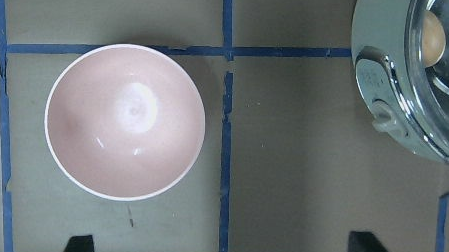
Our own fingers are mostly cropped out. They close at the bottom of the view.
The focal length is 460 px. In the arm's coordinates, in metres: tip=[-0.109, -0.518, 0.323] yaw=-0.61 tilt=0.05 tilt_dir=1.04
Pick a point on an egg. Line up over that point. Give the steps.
Egg: pixel (434, 38)
Going straight down, the gripper lands at: (199, 128)
Offset right in the image ≈ 0.210 m
Offset up in the image ≈ 0.078 m
Image right, in the arm's axes = (cos(yaw), sin(yaw)) = (cos(-0.61), sin(-0.61)) = (0.820, -0.573)
Image up, in the arm's axes = (-sin(yaw), cos(yaw)) = (0.573, 0.820)
Move = offset right × image right + offset up × image up = 0.210 × (0.820, -0.573) + 0.078 × (0.573, 0.820) = (0.217, -0.056) m
Goal = tip + move = (-0.109, -0.518) + (0.217, -0.056) = (0.108, -0.574) m
Distance to move = √(0.217² + (-0.056)²) = 0.224 m
Lined up to begin with (within 0.02 m)? 0.224 ≥ 0.02, so no
